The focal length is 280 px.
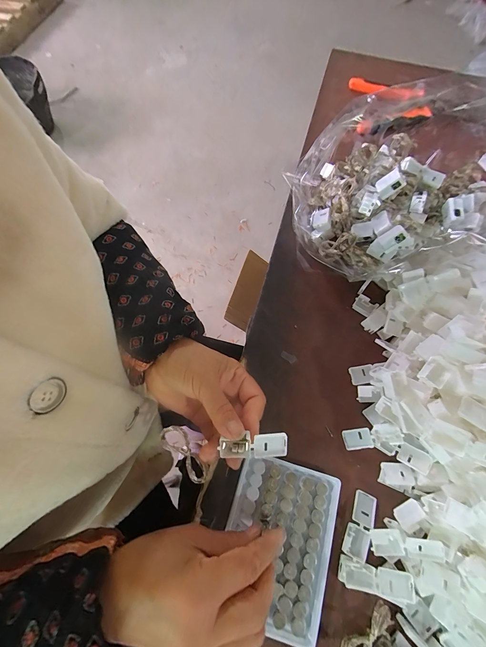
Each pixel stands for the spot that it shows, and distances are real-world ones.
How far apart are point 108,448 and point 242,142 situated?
1698 millimetres

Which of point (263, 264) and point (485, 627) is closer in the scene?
point (485, 627)

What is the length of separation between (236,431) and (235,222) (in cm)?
119.6

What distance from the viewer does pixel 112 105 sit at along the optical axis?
5.225ft

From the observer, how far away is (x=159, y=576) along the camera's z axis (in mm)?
186

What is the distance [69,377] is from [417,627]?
1.157 feet

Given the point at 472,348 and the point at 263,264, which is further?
the point at 263,264

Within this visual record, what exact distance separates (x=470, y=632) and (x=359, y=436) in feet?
0.521

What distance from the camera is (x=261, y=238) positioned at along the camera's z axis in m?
1.238

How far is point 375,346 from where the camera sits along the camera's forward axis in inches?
12.76

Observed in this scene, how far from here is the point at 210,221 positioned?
130.1 centimetres

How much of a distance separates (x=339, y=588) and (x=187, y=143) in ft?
5.977

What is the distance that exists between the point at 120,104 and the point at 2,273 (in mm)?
1946

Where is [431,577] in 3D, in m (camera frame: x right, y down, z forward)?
(0.158, 0.213, 0.234)

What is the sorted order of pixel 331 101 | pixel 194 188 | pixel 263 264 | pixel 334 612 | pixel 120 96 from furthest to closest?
pixel 120 96, pixel 194 188, pixel 263 264, pixel 331 101, pixel 334 612

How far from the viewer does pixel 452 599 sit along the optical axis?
0.737 feet

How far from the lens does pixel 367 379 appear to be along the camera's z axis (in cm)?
31.3

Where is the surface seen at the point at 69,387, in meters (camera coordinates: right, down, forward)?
(-0.122, 0.045, 0.197)

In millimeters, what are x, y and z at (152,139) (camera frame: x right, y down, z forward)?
(-483, -985, 1497)

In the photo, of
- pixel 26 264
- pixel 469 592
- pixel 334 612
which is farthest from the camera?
pixel 334 612

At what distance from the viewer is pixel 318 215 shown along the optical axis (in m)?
0.353

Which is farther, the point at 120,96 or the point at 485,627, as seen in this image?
the point at 120,96

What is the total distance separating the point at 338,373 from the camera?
318mm
